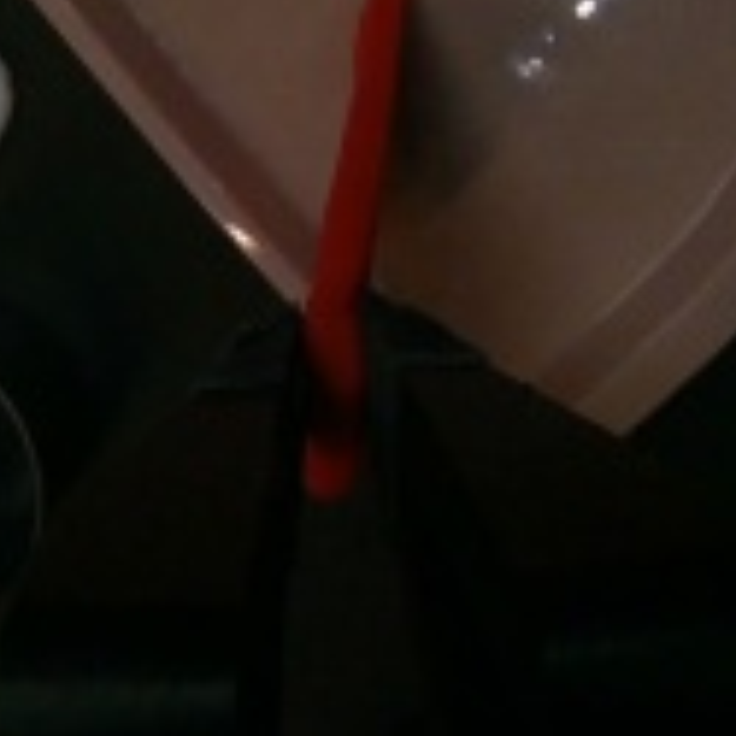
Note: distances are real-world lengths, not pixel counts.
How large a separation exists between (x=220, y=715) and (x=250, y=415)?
37 millimetres

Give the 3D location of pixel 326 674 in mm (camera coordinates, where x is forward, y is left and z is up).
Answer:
(263, 12, -63)

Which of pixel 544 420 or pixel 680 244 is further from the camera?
pixel 680 244

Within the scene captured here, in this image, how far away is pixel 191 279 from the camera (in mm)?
233

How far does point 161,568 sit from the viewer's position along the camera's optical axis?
0.259 feet

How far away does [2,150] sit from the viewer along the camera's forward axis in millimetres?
229

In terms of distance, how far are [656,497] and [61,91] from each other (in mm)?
180

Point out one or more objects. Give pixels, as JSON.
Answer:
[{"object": "red stick", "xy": [362, 203]}]

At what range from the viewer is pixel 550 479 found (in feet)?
0.299

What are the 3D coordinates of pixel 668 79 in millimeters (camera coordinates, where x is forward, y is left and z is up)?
(207, -66, 48)

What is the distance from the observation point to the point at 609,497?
0.289 feet

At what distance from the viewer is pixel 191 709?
0.236 feet

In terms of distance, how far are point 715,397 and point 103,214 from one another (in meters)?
0.154

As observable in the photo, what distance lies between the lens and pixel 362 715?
0.869 feet

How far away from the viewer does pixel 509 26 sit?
0.206 m

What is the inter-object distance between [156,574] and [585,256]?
162mm
